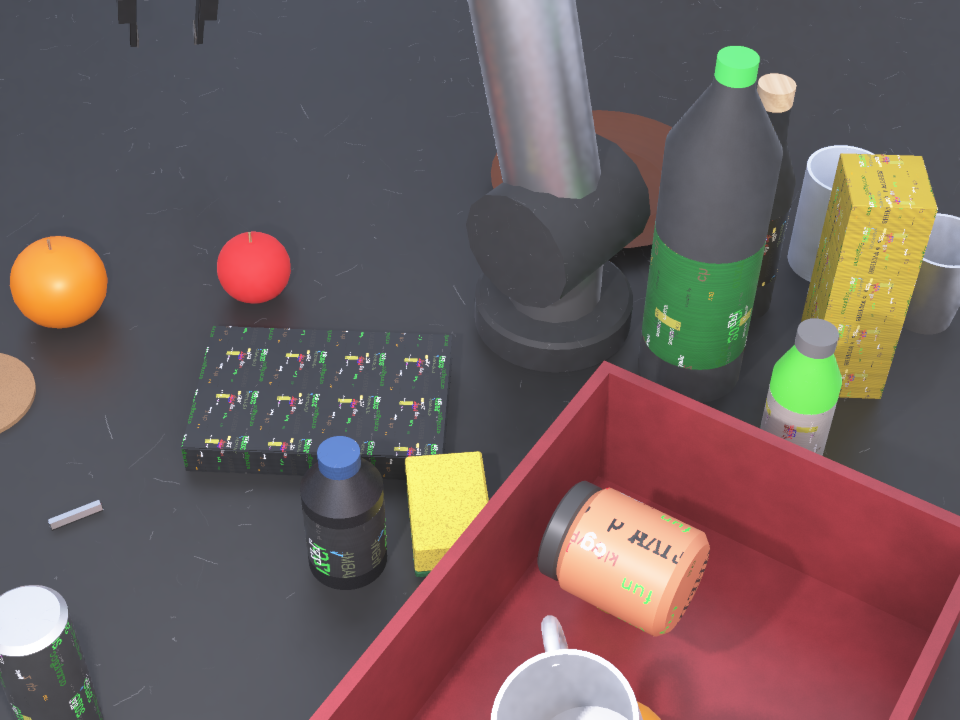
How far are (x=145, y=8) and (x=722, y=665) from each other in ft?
3.431

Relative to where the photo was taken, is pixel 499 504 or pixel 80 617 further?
pixel 80 617

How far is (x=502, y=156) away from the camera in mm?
1133

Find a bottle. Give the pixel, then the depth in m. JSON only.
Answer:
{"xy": [710, 234], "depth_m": 1.070}

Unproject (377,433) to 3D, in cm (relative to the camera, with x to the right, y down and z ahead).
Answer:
(-8.2, 5.9, 113.3)

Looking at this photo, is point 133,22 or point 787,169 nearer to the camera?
point 787,169

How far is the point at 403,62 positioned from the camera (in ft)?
5.130

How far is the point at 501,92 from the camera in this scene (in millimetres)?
1089

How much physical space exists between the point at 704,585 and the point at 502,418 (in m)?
0.227

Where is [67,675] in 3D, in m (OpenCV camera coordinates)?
(-0.261, 0.199, 0.897)

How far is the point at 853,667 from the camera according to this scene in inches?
39.79

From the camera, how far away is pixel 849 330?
1.150 meters

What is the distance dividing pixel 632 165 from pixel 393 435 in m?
0.298

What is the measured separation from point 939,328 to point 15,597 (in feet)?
2.655

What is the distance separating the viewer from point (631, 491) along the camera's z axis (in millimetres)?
1124

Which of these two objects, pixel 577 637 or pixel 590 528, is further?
pixel 577 637

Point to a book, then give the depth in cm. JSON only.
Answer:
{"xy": [317, 398], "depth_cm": 115.9}

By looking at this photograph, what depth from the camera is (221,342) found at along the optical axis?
1.205m

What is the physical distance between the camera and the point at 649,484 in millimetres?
1107
